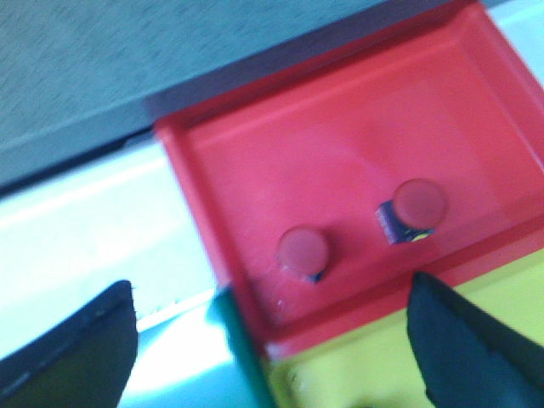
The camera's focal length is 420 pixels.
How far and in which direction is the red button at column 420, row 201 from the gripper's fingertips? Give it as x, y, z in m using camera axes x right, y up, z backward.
0.104, 0.026, -0.181
